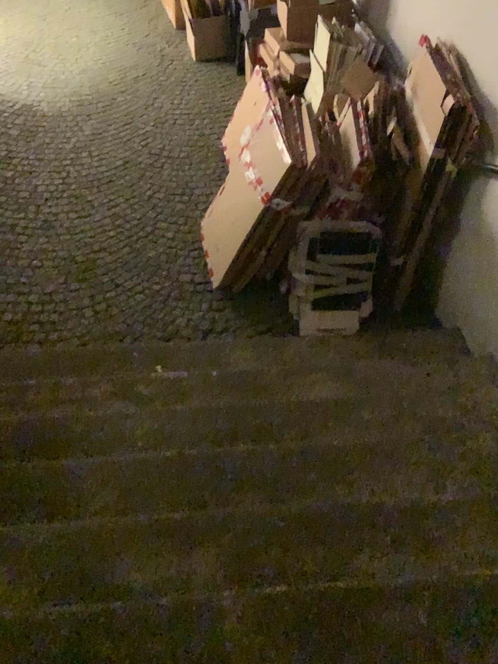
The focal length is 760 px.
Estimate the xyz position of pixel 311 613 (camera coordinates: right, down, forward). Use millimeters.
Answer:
(152, 676, 1878)

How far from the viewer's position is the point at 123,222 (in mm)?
4422

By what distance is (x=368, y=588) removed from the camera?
193 cm

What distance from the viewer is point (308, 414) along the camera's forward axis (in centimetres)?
290

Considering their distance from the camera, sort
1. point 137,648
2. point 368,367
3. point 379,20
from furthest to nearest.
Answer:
point 379,20 > point 368,367 > point 137,648

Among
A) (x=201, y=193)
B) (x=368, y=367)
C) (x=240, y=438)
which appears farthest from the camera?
(x=201, y=193)

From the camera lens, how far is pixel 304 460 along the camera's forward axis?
101 inches

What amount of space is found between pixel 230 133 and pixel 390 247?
1077 mm

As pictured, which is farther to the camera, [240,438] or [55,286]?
[55,286]

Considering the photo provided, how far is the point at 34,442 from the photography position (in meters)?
2.72

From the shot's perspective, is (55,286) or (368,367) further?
(55,286)

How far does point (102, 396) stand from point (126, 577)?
115 cm

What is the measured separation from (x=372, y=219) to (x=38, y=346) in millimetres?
1741

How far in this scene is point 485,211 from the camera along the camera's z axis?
3.23 metres

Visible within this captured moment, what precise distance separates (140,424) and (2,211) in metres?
2.18

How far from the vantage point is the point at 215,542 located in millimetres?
2183

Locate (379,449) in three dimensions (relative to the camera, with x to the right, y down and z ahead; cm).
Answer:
(44, 40, 260)

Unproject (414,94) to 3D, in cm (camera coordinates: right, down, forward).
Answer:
(76, -109, 339)

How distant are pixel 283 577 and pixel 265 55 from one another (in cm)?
366

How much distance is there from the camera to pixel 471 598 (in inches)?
76.1

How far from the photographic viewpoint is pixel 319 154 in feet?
11.8

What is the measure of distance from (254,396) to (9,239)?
1.97 meters
